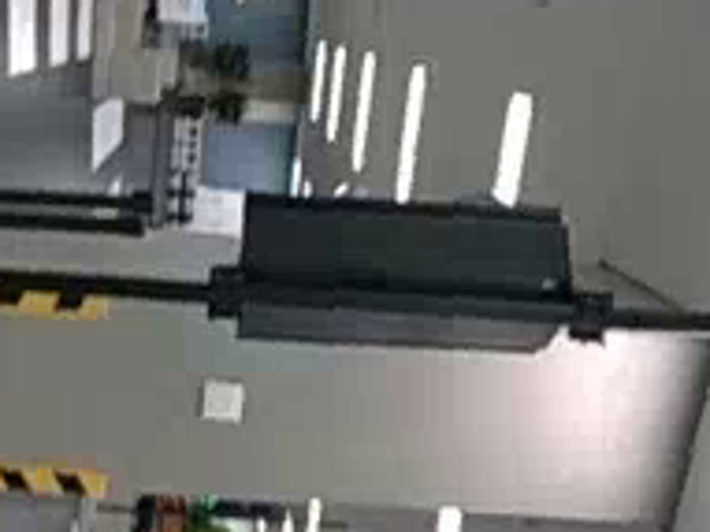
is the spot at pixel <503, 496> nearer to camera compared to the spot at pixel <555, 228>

no

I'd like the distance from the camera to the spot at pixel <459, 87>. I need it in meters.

5.42 m

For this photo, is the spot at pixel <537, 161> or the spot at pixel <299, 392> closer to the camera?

the spot at pixel <299, 392>

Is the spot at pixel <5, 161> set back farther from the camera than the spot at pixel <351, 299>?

yes

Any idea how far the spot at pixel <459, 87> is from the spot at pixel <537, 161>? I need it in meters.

1.48 m

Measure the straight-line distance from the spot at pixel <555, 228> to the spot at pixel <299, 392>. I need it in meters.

1.02 m

